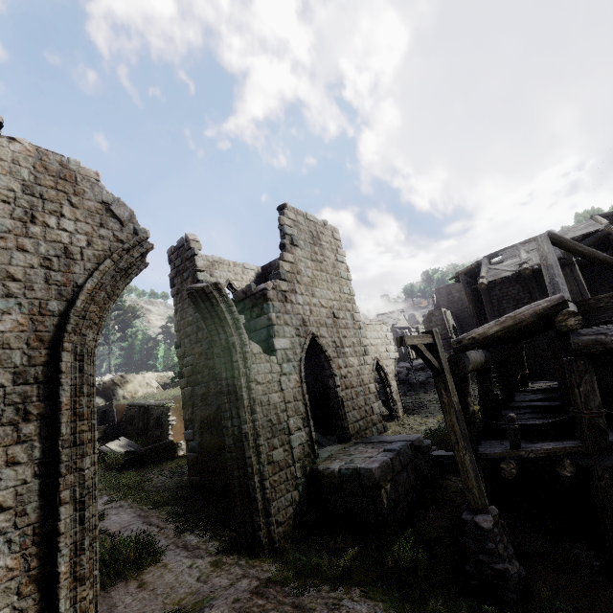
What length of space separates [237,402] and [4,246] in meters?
5.69

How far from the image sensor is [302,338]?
10875 mm

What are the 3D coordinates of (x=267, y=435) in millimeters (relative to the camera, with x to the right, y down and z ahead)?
(-1076, 3573, 8500)

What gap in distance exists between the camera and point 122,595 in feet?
20.6

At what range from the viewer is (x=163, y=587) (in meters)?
6.41

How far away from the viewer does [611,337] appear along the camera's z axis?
224 inches

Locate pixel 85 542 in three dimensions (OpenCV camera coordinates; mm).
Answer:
(-3528, 3773, 4898)

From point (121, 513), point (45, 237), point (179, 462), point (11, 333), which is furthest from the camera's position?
point (179, 462)

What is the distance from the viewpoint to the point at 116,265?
6.64m

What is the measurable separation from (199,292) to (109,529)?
7571mm

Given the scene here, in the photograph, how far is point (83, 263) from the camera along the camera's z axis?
6.27 metres

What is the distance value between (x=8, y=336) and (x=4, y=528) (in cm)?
283

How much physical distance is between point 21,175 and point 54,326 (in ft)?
9.95

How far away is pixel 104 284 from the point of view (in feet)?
20.8

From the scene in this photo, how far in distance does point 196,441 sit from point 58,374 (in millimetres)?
7939

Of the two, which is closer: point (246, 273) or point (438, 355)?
point (438, 355)

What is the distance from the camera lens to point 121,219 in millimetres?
7105

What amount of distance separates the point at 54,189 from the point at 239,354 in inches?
214

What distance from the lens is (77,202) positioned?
257 inches

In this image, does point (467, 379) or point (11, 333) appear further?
point (467, 379)

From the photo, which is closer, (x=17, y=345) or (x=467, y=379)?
(x=17, y=345)

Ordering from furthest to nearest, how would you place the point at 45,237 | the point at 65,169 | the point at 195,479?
the point at 195,479
the point at 65,169
the point at 45,237

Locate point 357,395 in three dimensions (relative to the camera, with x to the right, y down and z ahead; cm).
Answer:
(209, 361, 1249)
